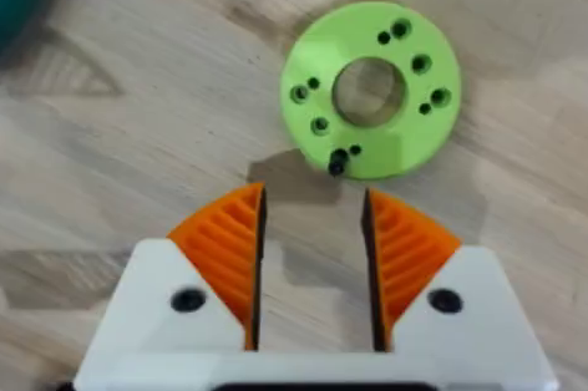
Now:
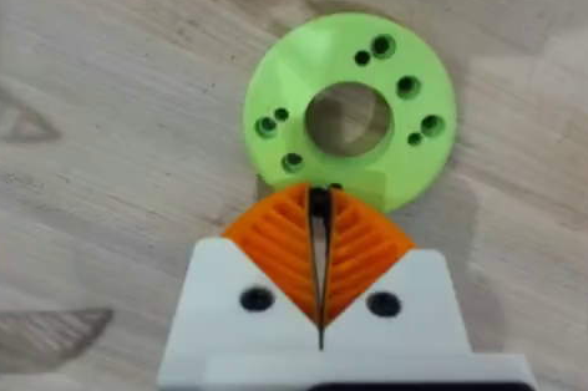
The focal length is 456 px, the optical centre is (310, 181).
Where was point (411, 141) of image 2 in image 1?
[422, 110]
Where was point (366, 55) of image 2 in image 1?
[387, 35]
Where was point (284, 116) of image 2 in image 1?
[315, 85]
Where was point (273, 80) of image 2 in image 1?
[308, 54]
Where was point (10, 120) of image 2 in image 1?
[82, 76]
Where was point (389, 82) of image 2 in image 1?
[405, 59]
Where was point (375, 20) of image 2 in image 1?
[396, 6]
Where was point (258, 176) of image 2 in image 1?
[289, 137]
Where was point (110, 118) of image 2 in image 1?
[167, 80]
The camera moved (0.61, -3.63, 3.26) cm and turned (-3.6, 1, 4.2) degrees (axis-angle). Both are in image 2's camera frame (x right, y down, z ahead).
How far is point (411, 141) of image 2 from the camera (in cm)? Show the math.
Match in image 1: (422, 110)
Lens distortion: small
Corrected for the turn = (422, 110) rotated by (3.6, -1, -4.2) degrees = (408, 73)
Disparity in y = 73 − 141 = -68 px
Pixels from centre = 73 − 181 = -108 px
Depth = (focal length × move down − pixels from centre × move ahead) / disparity = (456 × (-3.63) − (-108) × 3.26) / (-68) = (-1655.28 − (-352.08)) / (-68) = -1303.2 / (-68) = 19.2 cm
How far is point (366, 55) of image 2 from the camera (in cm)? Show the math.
Match in image 1: (387, 35)
Lens distortion: small
Corrected for the turn = (387, 35) rotated by (3.6, -1, -4.2) degrees = (368, -2)
Disparity in y = -2 − 55 = -57 px
Pixels from centre = -2 − 181 = -183 px
Depth = (focal length × move down − pixels from centre × move ahead) / disparity = (456 × (-3.63) − (-183) × 3.26) / (-57) = (-1655.28 − (-596.58)) / (-57) = -1058.7 / (-57) = 18.6 cm
